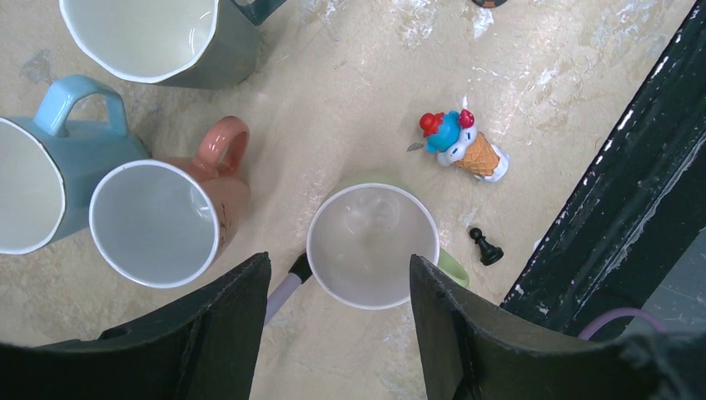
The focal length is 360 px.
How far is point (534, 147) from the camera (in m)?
0.30
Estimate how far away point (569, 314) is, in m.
0.33
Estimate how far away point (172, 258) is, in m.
0.24
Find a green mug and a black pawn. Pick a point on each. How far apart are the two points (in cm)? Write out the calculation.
Green mug: at (372, 246), depth ≈ 31.8 cm
Black pawn: at (485, 247), depth ≈ 30.6 cm
Difference in the image plane ≈ 9.7 cm
Depth difference = 31.8 − 30.6 = 1.2 cm
Straight-line distance = √(difference in the image plane² + depth difference²) = √(9.7² + 1.2²) = 9.8 cm
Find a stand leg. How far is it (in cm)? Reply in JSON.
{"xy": [287, 283], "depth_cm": 29.6}
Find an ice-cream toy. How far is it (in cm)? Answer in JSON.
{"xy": [462, 146], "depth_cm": 26.2}
